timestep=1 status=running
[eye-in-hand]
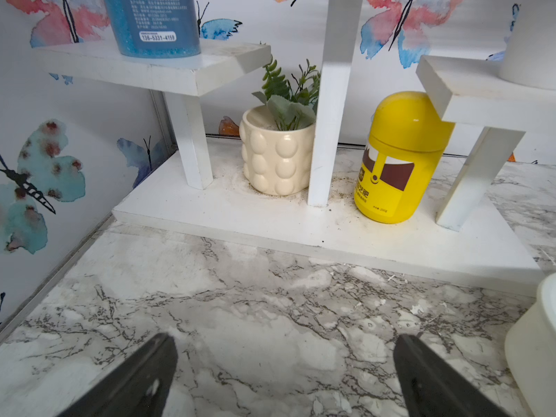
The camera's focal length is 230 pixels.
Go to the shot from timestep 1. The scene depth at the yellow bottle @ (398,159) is 216 millimetres.
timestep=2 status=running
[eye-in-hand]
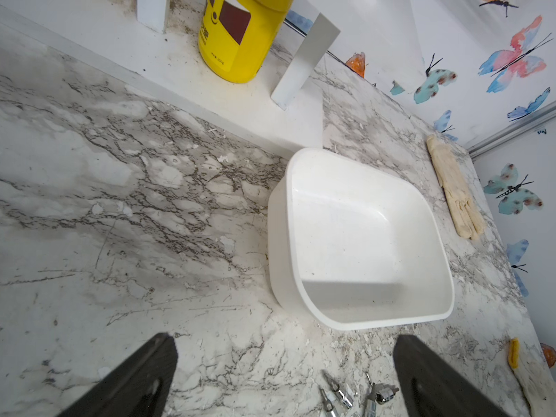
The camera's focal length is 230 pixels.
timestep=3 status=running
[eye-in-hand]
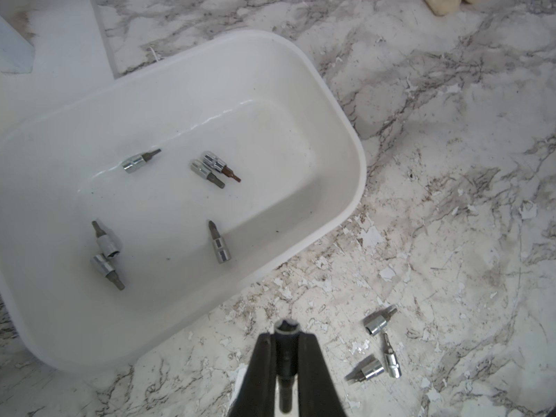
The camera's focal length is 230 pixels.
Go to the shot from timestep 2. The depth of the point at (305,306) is 175 millimetres.
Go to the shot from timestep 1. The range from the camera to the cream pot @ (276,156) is 263 millimetres.
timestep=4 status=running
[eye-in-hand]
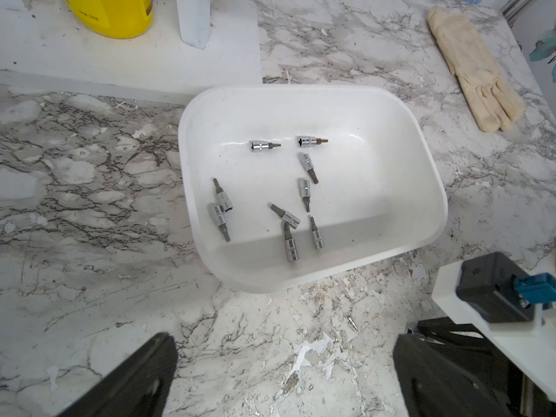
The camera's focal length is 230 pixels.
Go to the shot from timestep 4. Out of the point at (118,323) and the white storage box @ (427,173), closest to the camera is the point at (118,323).
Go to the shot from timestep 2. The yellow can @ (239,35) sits 230 millimetres from the camera.
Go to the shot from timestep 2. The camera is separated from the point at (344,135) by 398 millimetres.
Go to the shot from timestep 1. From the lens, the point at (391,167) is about 224 millimetres away.
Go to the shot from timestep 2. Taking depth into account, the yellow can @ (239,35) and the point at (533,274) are 831 millimetres apart.
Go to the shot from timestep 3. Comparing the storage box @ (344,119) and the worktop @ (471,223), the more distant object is the worktop.
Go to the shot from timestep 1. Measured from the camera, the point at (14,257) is 249 millimetres away.
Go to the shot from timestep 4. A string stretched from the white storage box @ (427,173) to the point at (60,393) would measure 360 millimetres.
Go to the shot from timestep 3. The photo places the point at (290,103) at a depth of 233 millimetres.
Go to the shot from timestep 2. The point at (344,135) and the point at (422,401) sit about 373 millimetres from each other.
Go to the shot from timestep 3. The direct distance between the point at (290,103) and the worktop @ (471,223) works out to 225 millimetres.
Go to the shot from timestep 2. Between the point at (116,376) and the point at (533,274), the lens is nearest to the point at (116,376).
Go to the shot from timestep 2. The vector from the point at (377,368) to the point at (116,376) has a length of 283 millimetres.
